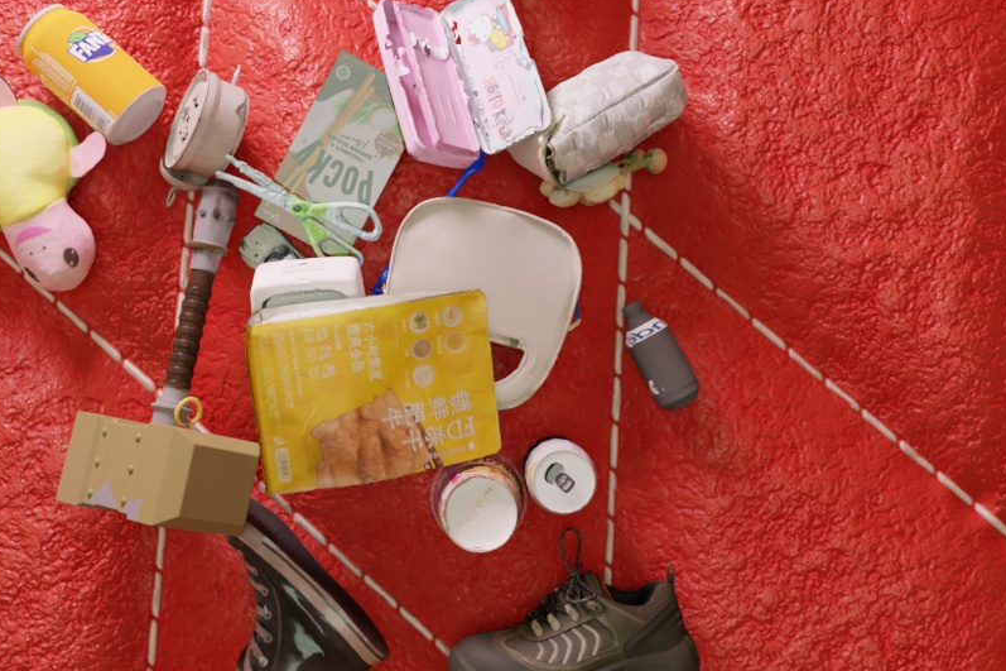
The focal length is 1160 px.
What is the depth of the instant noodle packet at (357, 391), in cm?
107.6
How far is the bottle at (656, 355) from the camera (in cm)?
114.1
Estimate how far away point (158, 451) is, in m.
1.05
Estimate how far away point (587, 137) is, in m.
1.08
